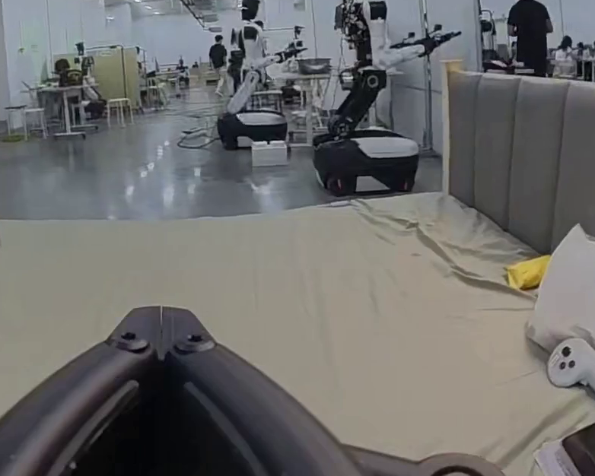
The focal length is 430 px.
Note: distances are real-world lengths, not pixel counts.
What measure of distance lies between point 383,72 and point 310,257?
2158 mm

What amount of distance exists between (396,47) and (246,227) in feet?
6.634

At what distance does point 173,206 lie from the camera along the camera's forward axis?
2853 millimetres

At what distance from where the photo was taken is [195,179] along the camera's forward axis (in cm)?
343.4

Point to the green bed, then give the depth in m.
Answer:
[224, 298], 0.793 m

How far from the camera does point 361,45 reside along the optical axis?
264.1 centimetres

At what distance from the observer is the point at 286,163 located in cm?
372.2

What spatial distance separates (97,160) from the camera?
4104mm

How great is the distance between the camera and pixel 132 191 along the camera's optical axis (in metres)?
3.157

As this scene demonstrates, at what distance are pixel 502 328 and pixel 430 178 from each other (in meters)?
2.580

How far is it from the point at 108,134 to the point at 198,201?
3279 mm

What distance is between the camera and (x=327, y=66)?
4.115m

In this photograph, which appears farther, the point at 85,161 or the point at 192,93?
the point at 192,93

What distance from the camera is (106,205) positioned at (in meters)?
2.861

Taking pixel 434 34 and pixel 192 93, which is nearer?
pixel 434 34

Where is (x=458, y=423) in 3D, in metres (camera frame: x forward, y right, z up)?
(0.511, 0.211, -0.236)

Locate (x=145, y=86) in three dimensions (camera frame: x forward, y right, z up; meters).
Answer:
(6.733, -2.558, 2.577)

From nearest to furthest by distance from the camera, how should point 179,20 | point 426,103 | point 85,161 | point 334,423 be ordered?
point 334,423 → point 426,103 → point 85,161 → point 179,20
